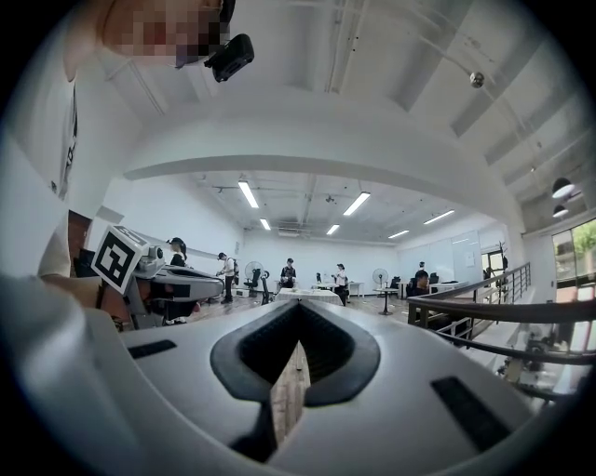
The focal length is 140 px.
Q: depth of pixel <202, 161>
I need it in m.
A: 1.228
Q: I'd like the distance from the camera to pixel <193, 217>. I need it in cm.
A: 349.6
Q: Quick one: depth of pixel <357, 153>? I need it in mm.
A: 1244
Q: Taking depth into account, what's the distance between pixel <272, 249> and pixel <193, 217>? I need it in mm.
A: 3519
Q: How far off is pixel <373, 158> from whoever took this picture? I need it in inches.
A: 49.0
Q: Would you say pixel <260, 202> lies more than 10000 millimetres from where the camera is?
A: no
